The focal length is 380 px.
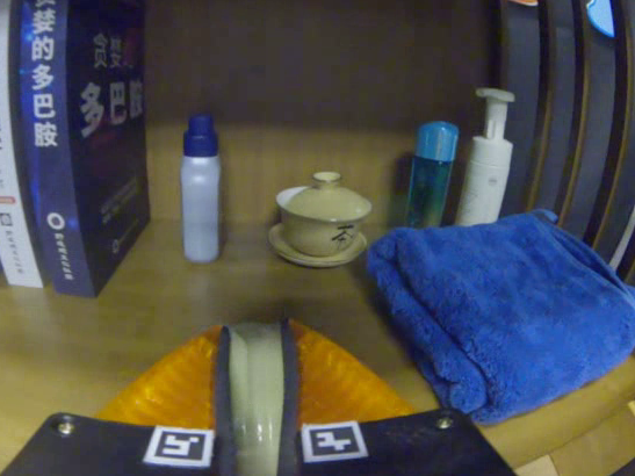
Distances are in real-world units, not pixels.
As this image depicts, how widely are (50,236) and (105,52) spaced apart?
0.17 meters

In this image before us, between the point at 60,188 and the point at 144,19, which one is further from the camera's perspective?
the point at 144,19

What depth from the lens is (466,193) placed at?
15.32 inches

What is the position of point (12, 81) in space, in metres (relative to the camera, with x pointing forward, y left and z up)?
(0.174, 0.205, 0.115)

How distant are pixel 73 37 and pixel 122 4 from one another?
10.6cm

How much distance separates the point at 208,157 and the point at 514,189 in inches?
12.98

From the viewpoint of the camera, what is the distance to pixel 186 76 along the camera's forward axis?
34.2cm

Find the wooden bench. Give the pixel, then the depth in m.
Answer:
[15,352], 0.182 m

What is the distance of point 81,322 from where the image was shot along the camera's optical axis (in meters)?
0.23

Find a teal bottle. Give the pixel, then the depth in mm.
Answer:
[432, 174], 346 mm

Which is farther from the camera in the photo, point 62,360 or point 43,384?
point 62,360

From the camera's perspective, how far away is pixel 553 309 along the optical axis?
8.06 inches

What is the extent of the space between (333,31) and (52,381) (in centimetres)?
43.3

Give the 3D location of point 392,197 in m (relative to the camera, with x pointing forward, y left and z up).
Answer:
(0.453, -0.092, 0.053)

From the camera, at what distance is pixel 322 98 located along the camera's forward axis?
38.1 cm

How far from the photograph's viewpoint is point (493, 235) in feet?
0.98

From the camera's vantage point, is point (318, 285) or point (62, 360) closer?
point (62, 360)

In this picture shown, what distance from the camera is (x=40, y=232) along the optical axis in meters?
0.23

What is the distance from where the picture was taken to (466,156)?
439 mm
